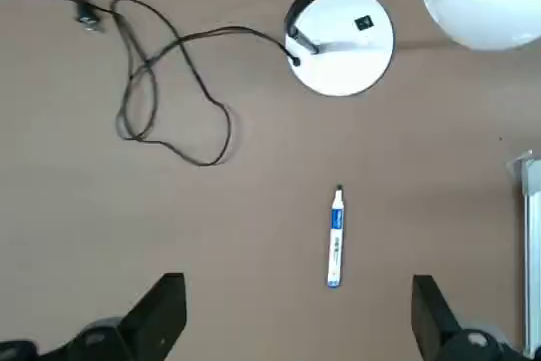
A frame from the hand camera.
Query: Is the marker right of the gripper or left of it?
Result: right
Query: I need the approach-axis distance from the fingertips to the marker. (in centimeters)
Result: 34.7
